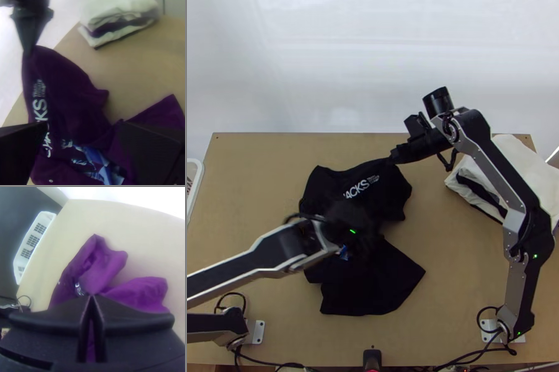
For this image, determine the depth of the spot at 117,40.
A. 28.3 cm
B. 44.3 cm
B
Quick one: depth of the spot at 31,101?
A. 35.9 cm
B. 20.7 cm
B
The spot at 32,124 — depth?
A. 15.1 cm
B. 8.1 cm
B
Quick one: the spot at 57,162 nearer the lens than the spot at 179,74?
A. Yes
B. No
A
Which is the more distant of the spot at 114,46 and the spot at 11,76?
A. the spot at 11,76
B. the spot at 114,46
A
